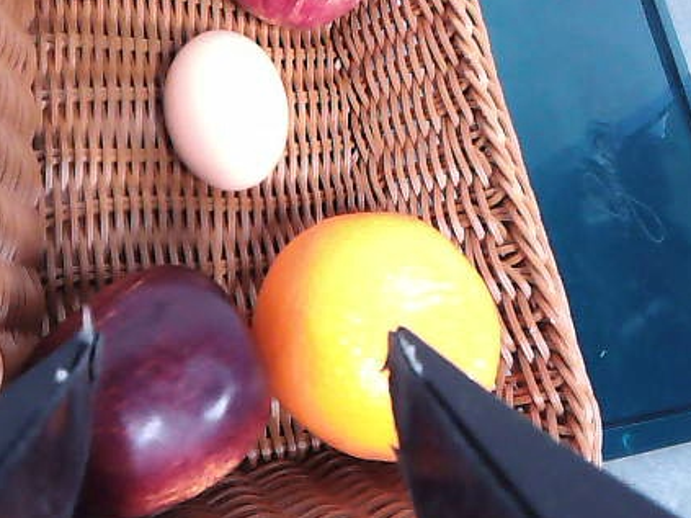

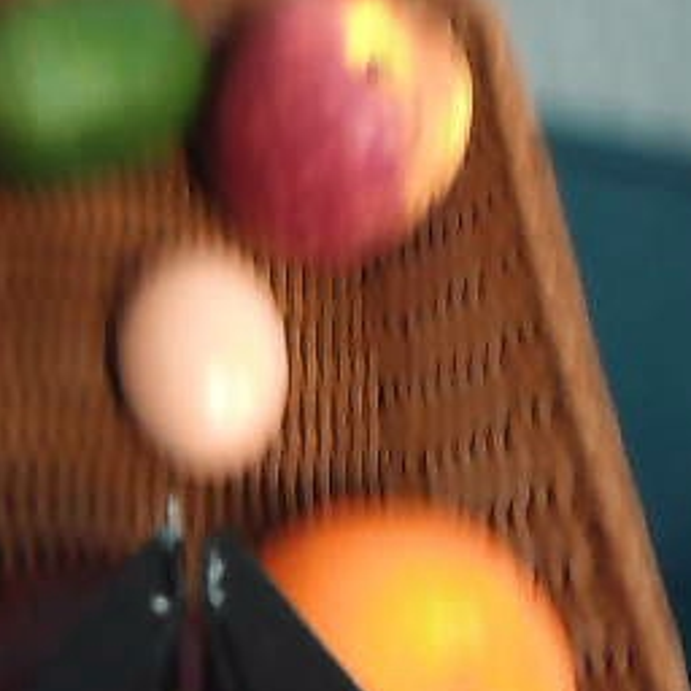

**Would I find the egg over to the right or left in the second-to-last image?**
left

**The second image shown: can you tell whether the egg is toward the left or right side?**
left

